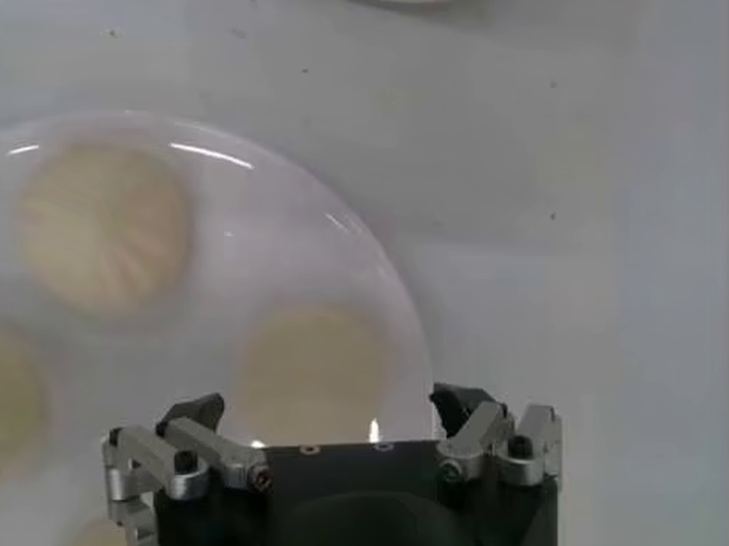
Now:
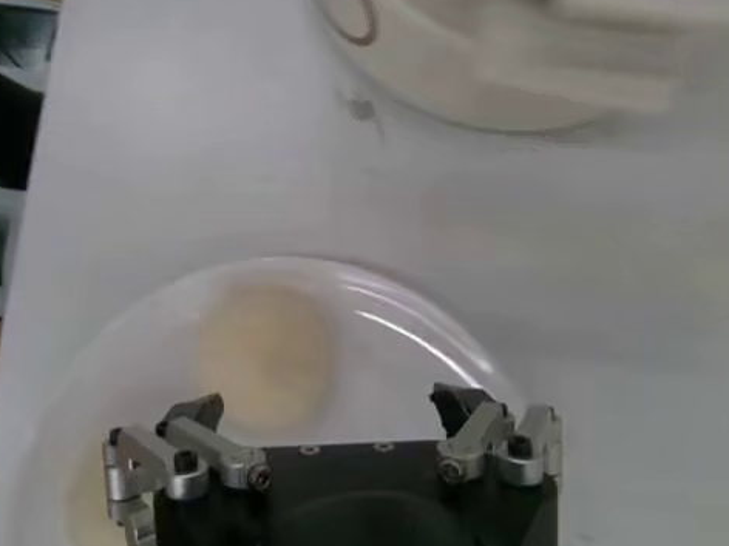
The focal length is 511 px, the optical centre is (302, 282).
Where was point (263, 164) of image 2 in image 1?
[105, 9]
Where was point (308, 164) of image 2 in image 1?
[161, 14]
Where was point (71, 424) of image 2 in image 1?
out of view
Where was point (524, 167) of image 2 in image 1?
[399, 39]
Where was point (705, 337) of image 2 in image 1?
[566, 218]
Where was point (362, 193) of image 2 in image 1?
[225, 53]
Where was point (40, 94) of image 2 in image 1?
out of view
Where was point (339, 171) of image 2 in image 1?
[198, 26]
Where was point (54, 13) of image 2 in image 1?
out of view
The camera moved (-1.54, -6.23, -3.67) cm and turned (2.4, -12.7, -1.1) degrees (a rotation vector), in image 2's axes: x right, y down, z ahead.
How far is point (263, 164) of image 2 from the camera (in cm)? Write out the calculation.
Match in image 1: (105, 9)
Lens distortion: small
With the camera's turn undone = (105, 9) rotated by (-2.4, 12.7, 1.1) degrees = (234, 48)
Disparity in y = 48 - 164 = -116 px
Pixels from centre = 48 - 282 = -234 px
Depth = (focal length · move down - pixels from centre · move ahead) / disparity = (511 · (-6.23) - (-234) · (-3.67)) / (-116) = (-3183.53 - 858.78) / (-116) = -4042.31 / (-116) = 34.8 cm
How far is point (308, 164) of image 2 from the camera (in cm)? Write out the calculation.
Match in image 1: (161, 14)
Lens distortion: small
With the camera's turn undone = (161, 14) rotated by (-2.4, 12.7, 1.1) degrees = (284, 48)
Disparity in y = 48 - 164 = -116 px
Pixels from centre = 48 - 282 = -234 px
Depth = (focal length · move down - pixels from centre · move ahead) / disparity = (511 · (-6.23) - (-234) · (-3.67)) / (-116) = (-3183.53 - 858.78) / (-116) = -4042.31 / (-116) = 34.8 cm
